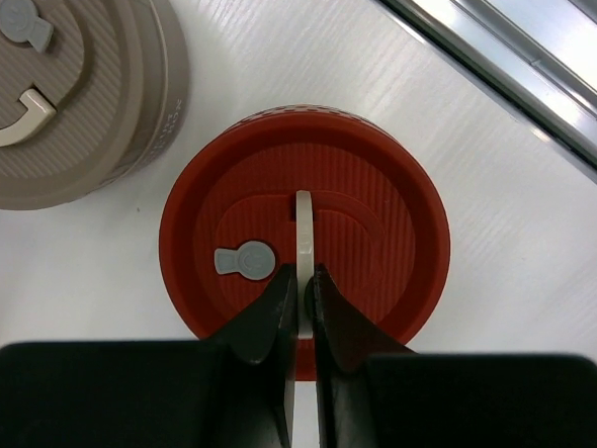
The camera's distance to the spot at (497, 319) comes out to 229 millimetres.
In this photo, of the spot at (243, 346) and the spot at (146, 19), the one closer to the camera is the spot at (243, 346).
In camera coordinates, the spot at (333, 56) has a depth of 192 millimetres.
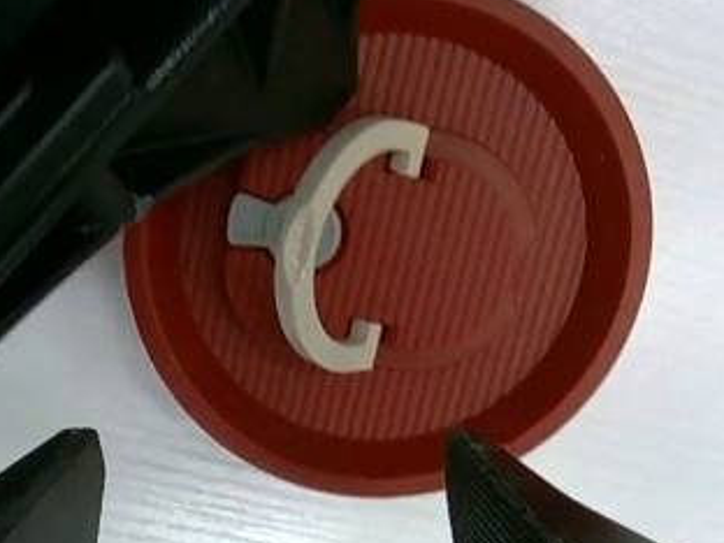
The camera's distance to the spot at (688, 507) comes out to 239 millimetres.
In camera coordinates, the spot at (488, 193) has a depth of 203 millimetres.
